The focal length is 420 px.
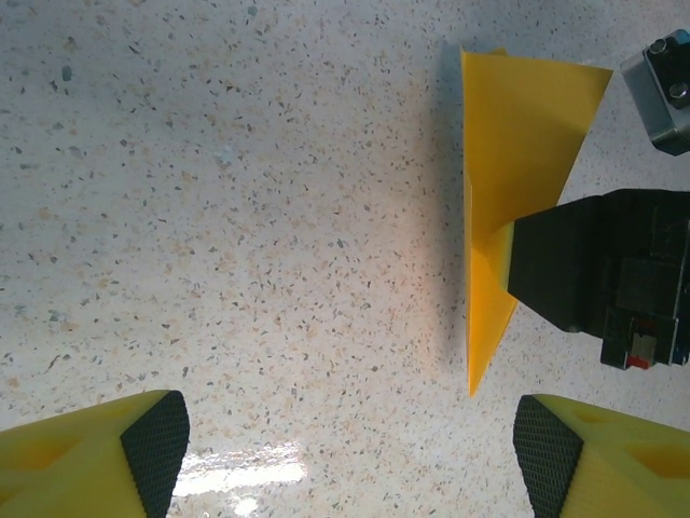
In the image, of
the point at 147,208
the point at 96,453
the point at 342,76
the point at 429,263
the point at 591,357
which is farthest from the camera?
the point at 591,357

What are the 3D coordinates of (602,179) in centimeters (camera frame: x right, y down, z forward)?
(23.5, -7.2, 38.1)

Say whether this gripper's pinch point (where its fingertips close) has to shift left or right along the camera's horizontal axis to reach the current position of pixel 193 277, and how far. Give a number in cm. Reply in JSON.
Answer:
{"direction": "left", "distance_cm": 6.7}

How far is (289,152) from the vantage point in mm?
206

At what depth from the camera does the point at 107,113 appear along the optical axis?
0.531ft

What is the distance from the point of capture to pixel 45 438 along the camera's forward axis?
0.070m

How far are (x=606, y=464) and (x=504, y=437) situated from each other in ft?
0.904

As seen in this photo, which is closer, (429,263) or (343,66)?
(343,66)

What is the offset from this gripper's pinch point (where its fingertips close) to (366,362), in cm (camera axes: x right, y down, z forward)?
(1.1, 2.4, 14.1)

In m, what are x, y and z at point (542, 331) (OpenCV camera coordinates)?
(0.157, 0.058, 0.332)

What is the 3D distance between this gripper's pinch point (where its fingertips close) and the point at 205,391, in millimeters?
115

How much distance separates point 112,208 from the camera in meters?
0.164

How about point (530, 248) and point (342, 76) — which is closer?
point (530, 248)

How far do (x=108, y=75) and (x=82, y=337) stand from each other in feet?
0.334

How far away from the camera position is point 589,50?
362mm

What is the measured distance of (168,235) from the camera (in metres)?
0.176

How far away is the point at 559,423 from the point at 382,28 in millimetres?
227

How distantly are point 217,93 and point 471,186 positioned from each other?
0.138 meters

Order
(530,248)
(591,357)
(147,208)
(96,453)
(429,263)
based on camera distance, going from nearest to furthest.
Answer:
(96,453) < (147,208) < (530,248) < (429,263) < (591,357)

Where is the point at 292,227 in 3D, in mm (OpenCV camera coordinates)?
(-26, -15, 208)

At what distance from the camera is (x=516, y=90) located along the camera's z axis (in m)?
0.224

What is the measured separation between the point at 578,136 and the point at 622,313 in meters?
0.109

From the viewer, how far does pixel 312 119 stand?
212 mm

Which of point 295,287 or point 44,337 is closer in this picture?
point 44,337

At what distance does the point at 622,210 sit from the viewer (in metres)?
0.167

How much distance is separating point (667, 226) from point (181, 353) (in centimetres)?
19.0

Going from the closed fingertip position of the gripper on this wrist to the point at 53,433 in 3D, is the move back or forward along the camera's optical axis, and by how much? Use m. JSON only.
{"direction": "back", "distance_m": 0.022}
